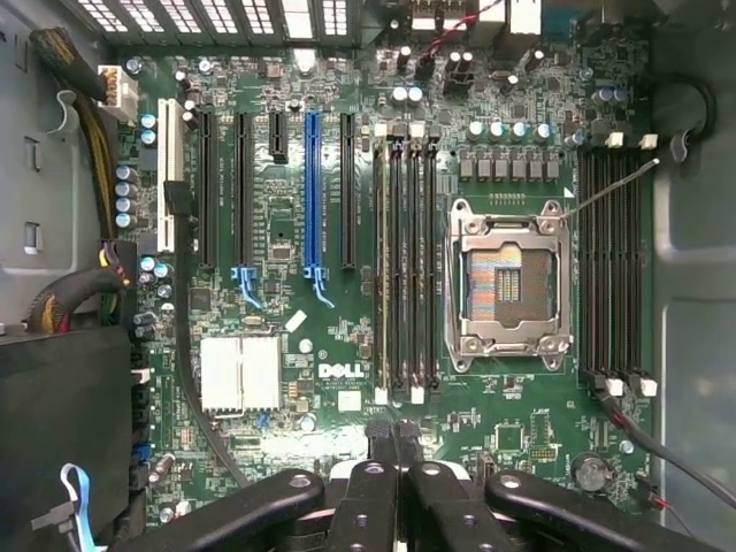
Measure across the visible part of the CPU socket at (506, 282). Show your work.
Physical size ~ 8.3 cm
Edge pixels: (505, 215), (508, 355)
Size in the image = sqrt((508 - 505)**2 + (355 - 215)**2) = 140 px
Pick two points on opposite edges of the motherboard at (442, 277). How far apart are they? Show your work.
Physical size ~ 30.9 cm
Edge pixels: (139, 287), (649, 271)
Size in the image = sqrt((649 - 139)**2 + (287 - 271)**2) = 510 px
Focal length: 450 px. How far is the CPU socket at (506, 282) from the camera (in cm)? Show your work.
Depth = focal length * physical size / size in the image = 450 * 8.3 / 140 = 26.7 cm
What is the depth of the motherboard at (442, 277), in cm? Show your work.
Depth = focal length * physical size / size in the image = 450 * 30.9 / 510 = 27.3 cm
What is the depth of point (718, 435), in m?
0.232
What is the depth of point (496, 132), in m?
0.265
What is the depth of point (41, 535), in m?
0.166
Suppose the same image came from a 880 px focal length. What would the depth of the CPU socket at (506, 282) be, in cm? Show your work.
Depth = focal length * physical size / size in the image = 880 * 8.3 / 140 = 52.2 cm
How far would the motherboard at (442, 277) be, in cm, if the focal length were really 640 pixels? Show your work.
Depth = focal length * physical size / size in the image = 640 * 30.9 / 510 = 38.8 cm
